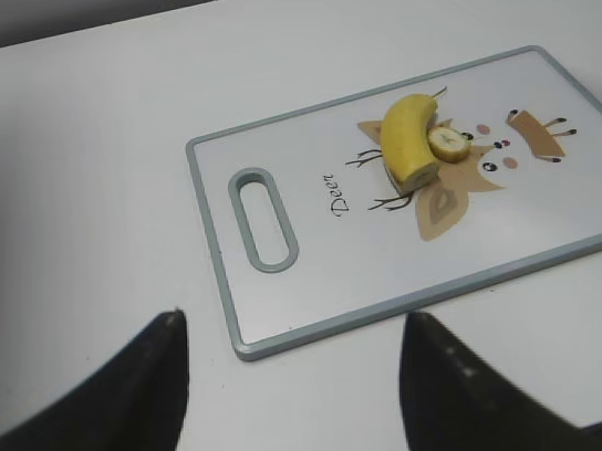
[request] For this image, determine the depth of point 41,127. Round it.
[reply] I'd say 52 cm.
[request] Give the depth of point 265,408 relative to the camera. Round it.
[reply] About 34 cm from the camera.
[request] In the actual world, point 41,127 is how far from point 488,237? Round it.
[reply] roughly 42 cm
[request] What's the z-distance of point 76,91 from the camera? Round it.
[reply] Roughly 55 cm.
[request] Check: point 3,10 nearer than 100 cm to camera? True or false?
[reply] True.
[request] From the camera's point of view, is point 83,343 more than 80 cm away? True or false?
[reply] False.
[request] Give me the depth of point 488,237. Round it.
[reply] Its depth is about 40 cm.
